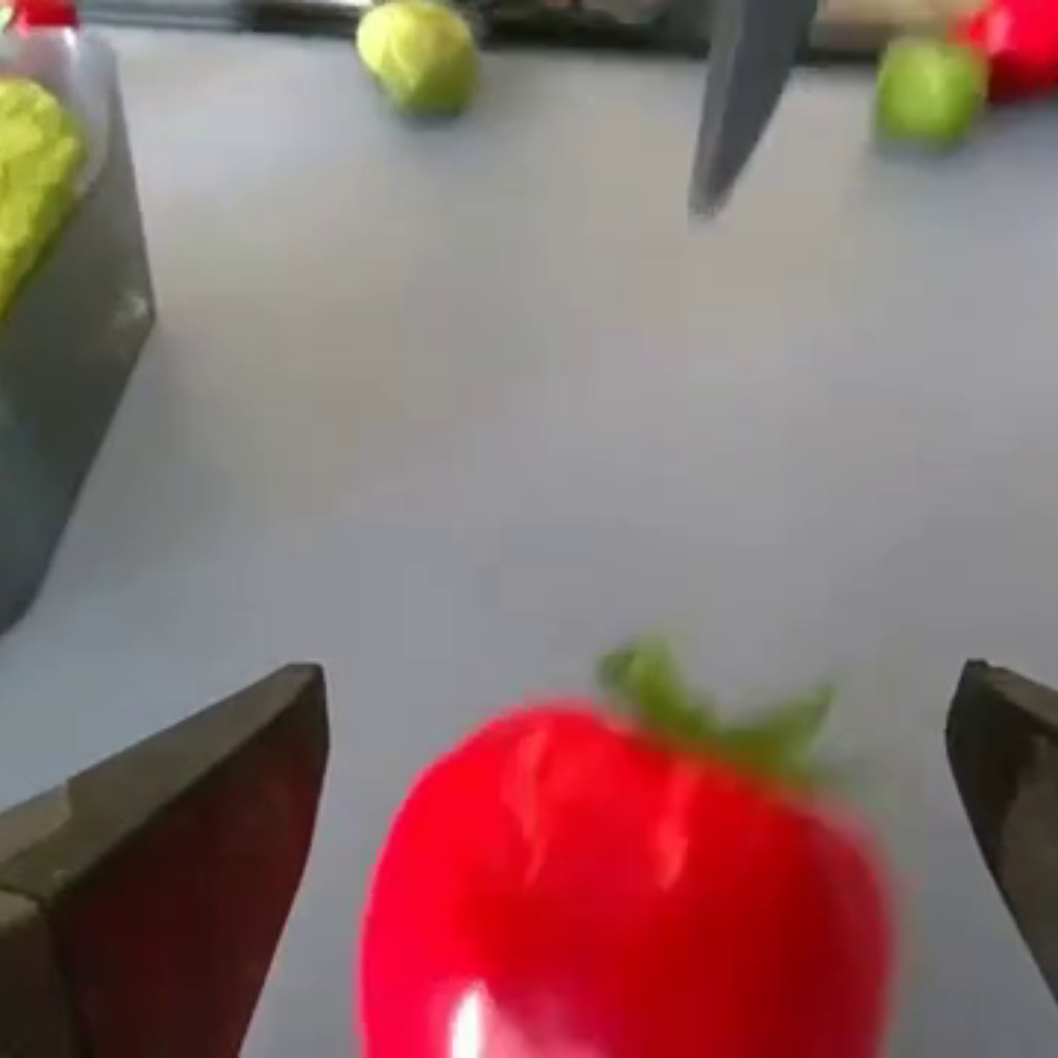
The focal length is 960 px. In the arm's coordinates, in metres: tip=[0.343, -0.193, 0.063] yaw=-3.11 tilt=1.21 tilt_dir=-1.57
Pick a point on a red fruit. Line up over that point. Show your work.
Red fruit: pixel (627, 909)
Where the gripper would land: (639, 719)
Gap right in the image ≈ -0.003 m
Gap up in the image ≈ -0.024 m
Image right, in the arm's axes = (cos(yaw), sin(yaw)) = (cos(-3.11), sin(-3.11)) = (-1.000, -0.032)
Image up, in the arm's axes = (-sin(yaw), cos(yaw)) = (0.032, -1.000)
Move = gap right × image right + gap up × image up = -0.003 × (-1.000, -0.032) + (-0.024) × (0.032, -1.000) = (0.002, 0.024) m
Target = tip + move = (0.343, -0.193) + (0.002, 0.024) = (0.345, -0.169) m
Length of the move = √(0.002² + 0.024²) = 0.024 m
Lined up before the move (within 0.02 m)? 0.024 ≥ 0.02, so no
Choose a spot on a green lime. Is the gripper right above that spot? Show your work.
Green lime: pixel (936, 72)
Where the gripper would land: (639, 719)
Gap right in the image ≈ 0.168 m
Gap up in the image ≈ 0.401 m
Image right, in the arm's axes = (cos(yaw), sin(yaw)) = (cos(-3.11), sin(-3.11)) = (-1.000, -0.032)
Image up, in the arm's axes = (-sin(yaw), cos(yaw)) = (0.032, -1.000)
Move = gap right × image right + gap up × image up = 0.168 × (-1.000, -0.032) + 0.401 × (0.032, -1.000) = (-0.155, -0.406) m
Target = tip + move = (0.343, -0.193) + (-0.155, -0.406) = (0.188, -0.599) m
Length of the move = √((-0.155)² + (-0.406)²) = 0.435 m
Lined up (within 0.02 m)? 0.435 ≥ 0.02, so no
